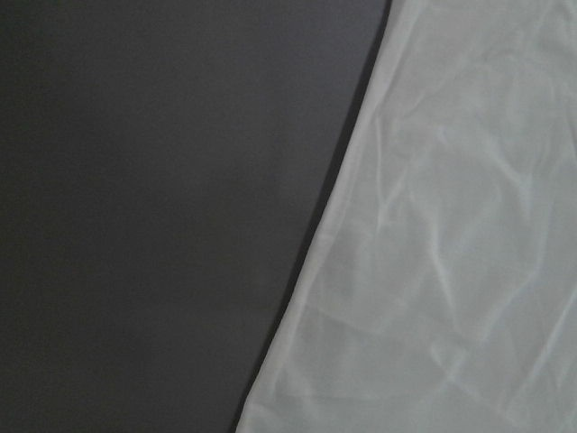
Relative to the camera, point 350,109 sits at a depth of 177mm.
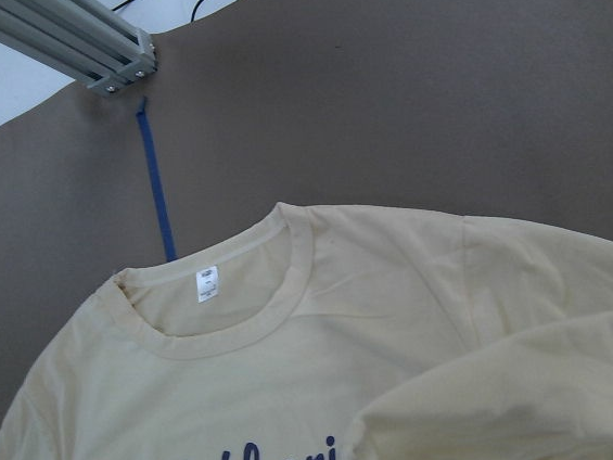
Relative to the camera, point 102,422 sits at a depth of 422mm.
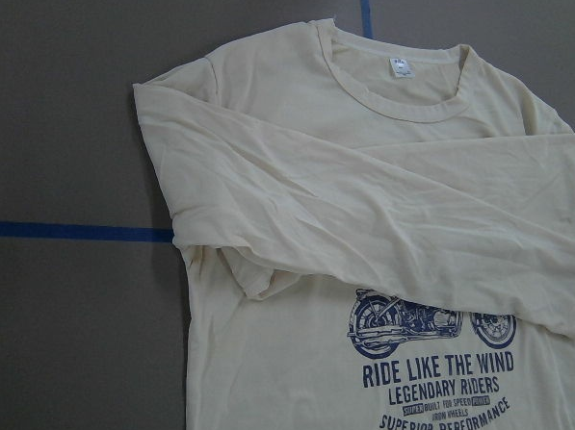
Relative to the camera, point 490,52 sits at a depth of 503mm.
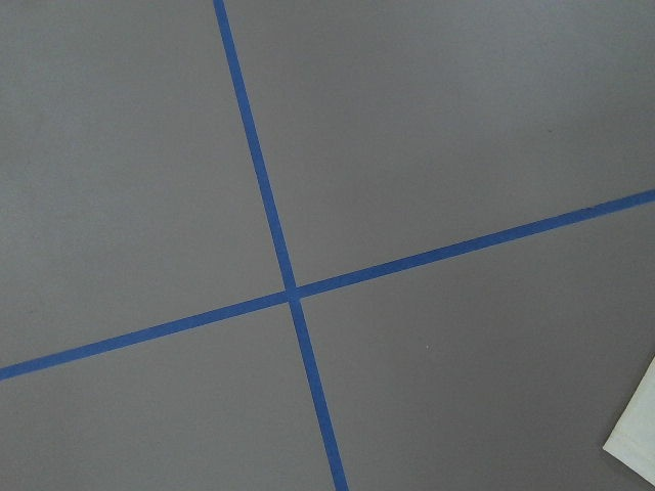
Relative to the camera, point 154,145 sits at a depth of 439mm.
